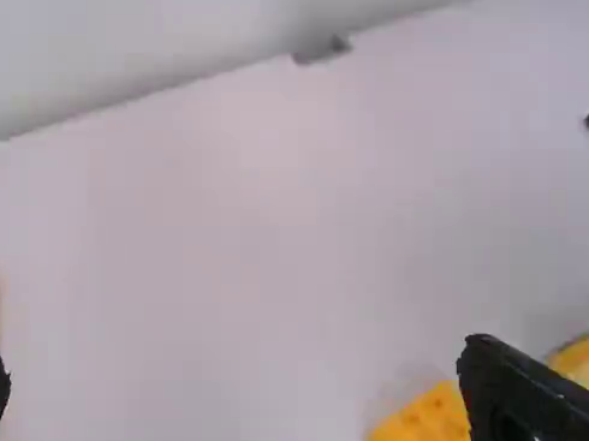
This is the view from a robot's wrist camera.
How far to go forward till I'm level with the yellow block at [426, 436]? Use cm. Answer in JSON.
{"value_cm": 9.2}
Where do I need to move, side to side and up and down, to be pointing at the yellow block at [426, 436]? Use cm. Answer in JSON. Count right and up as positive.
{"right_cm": 10.1, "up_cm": -15.0}
